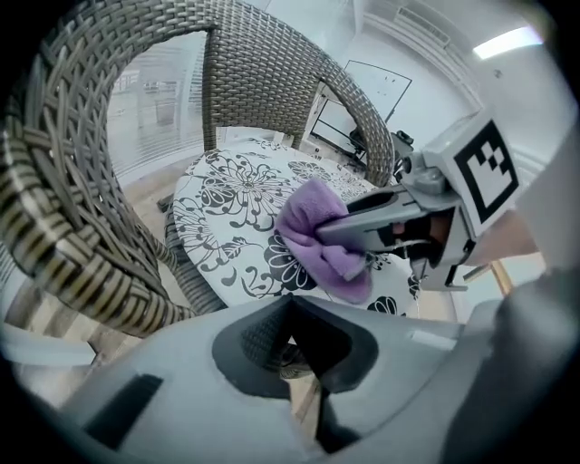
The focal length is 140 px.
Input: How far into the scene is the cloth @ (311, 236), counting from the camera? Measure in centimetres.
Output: 14.0 centimetres
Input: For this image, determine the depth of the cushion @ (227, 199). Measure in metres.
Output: 0.142 metres
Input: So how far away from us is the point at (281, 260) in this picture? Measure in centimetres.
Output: 12.3 centimetres
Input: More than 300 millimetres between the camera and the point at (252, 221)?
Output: no
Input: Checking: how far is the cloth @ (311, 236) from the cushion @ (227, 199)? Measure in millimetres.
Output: 100 millimetres
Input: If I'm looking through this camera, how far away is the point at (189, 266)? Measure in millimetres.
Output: 94 millimetres
